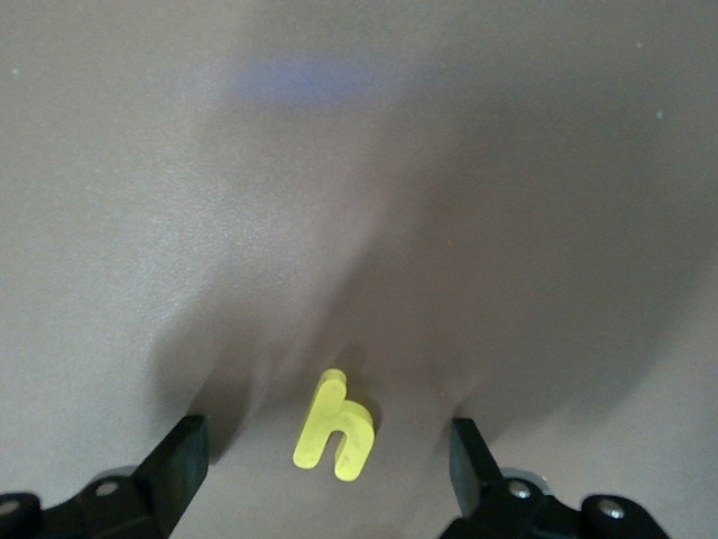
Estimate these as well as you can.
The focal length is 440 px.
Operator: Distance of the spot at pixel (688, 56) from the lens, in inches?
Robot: 4.8 in
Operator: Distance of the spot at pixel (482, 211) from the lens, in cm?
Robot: 13.1 cm
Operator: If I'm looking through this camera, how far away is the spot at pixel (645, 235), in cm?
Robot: 13.3 cm
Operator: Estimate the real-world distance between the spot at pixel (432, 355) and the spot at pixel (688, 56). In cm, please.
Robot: 11.3 cm
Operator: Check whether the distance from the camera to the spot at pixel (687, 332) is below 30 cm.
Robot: Yes
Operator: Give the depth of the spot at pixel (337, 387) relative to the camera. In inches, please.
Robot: 5.4 in
